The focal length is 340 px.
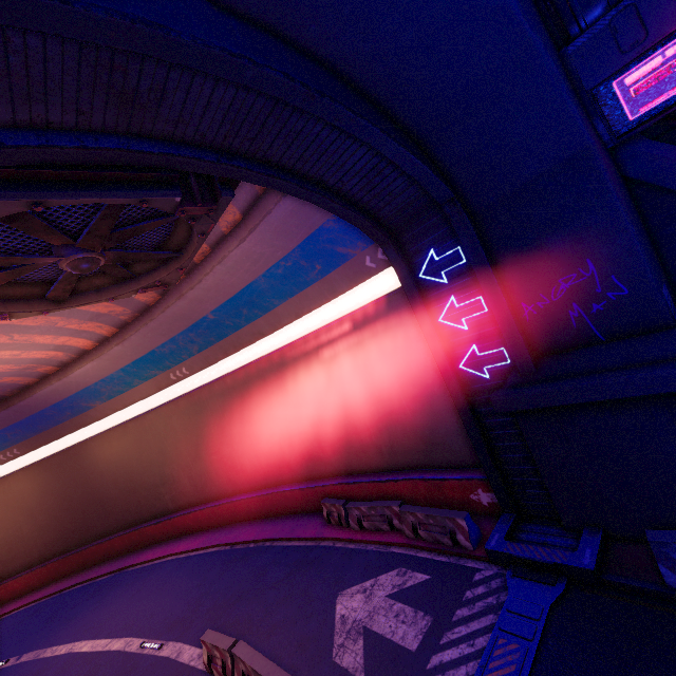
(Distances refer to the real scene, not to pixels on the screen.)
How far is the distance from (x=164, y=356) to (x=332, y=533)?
12.0m

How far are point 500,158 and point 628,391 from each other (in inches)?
214

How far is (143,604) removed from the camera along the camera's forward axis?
14633mm

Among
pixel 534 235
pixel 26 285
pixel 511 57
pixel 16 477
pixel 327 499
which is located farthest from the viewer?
pixel 16 477

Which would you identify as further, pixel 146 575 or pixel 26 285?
pixel 146 575

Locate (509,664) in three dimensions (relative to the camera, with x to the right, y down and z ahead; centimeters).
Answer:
(327, 622, 643)

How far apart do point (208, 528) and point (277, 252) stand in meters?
16.8

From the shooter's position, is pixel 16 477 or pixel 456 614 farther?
pixel 16 477

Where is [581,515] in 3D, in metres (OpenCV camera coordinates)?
(5.96, 4.36, 8.27)

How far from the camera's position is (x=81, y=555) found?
21.8 m

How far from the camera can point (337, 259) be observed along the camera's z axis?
11.3 m

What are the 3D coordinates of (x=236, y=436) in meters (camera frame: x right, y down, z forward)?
(-5.47, 5.30, 18.12)

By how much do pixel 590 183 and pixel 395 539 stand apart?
37.1ft

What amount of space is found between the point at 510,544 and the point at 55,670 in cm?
1719

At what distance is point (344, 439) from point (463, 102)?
1214cm

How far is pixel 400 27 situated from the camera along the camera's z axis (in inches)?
221

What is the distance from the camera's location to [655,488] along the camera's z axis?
707 centimetres

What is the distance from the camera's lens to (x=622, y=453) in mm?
7281

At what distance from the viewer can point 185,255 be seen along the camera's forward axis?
9.71 meters

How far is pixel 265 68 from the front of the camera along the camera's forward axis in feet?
16.7

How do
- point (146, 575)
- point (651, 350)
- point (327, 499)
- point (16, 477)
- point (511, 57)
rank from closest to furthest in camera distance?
point (511, 57)
point (651, 350)
point (327, 499)
point (146, 575)
point (16, 477)

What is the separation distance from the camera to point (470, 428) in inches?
388

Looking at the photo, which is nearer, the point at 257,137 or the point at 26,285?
the point at 257,137
